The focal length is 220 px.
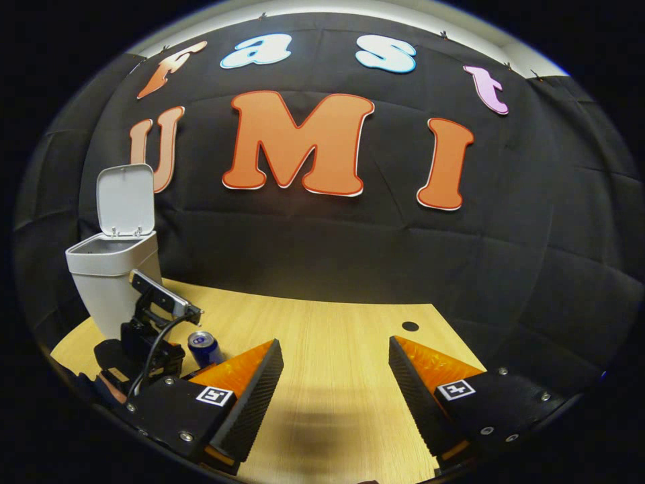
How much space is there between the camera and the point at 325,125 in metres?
0.44

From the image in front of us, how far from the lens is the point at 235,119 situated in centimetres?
42.6

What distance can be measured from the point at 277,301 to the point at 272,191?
36.7cm

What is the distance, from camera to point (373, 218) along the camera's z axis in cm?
52.2

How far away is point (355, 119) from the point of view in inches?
17.06

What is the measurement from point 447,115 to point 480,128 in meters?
0.13

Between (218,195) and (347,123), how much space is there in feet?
1.25

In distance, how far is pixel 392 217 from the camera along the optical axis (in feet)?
1.70

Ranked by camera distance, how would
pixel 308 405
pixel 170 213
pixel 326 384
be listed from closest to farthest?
pixel 308 405 < pixel 326 384 < pixel 170 213

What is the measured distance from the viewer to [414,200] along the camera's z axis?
19.73 inches

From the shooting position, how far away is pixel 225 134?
44.0cm

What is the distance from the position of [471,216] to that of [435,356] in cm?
57.6

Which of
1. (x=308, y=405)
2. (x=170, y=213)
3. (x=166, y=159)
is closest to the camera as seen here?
(x=308, y=405)

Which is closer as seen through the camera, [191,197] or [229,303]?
[191,197]

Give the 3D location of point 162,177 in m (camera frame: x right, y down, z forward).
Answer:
(-0.469, -0.216, 0.469)

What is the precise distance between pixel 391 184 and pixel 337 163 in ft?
0.47

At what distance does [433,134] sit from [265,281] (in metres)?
0.67

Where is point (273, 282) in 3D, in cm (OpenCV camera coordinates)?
(-14.7, 13.6, 61.3)

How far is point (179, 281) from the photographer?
2.073ft

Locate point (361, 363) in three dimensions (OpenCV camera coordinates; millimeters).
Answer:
(83, 296, 387)

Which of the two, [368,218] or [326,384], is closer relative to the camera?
[326,384]

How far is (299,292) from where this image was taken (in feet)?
2.05

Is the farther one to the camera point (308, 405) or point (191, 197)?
point (191, 197)
